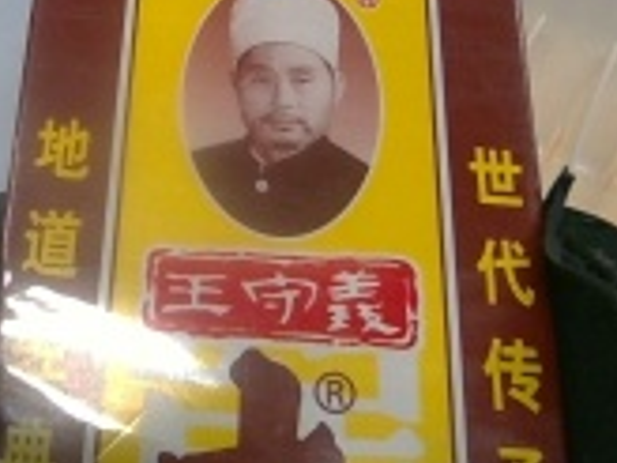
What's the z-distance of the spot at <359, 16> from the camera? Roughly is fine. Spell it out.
Nine centimetres.
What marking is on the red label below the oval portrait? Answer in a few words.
white Chinese characters
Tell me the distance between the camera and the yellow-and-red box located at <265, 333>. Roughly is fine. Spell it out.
Seven centimetres.
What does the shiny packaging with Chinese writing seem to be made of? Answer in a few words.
glossy printed cardboard
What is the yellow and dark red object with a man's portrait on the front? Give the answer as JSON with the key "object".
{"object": "box"}
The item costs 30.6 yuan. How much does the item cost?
The item costs 30.6 yuan.
